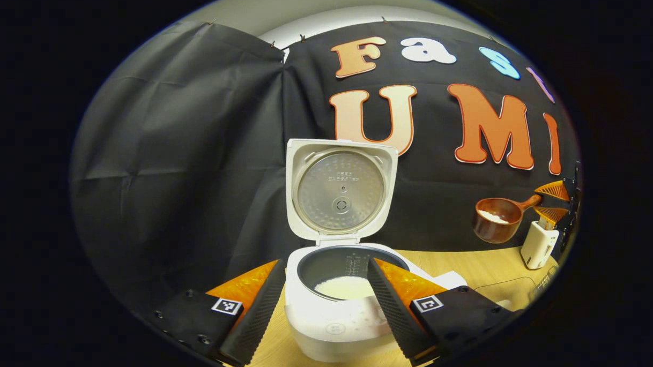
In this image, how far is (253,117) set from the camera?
2.166 feet

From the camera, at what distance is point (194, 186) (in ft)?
1.502

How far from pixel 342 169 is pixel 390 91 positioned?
0.392 meters

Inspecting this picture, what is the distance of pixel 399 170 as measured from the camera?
0.507 metres

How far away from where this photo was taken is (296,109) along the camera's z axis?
769 millimetres

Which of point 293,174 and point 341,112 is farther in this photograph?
point 341,112

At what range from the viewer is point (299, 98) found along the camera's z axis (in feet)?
2.535

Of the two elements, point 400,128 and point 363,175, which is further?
point 400,128

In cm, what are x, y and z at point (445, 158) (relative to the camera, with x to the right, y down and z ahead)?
(36.1, -8.8, 42.7)

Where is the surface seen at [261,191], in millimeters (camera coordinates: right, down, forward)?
(-268, 37, 675)

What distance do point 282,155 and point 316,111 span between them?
27.6 cm

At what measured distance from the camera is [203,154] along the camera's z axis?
1.572 feet

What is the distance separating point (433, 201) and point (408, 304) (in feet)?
1.679

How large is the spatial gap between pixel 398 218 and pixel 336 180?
33.7 centimetres

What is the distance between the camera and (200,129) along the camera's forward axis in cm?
45.5

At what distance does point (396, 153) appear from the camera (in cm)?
33.6

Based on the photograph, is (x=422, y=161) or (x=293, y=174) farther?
(x=422, y=161)
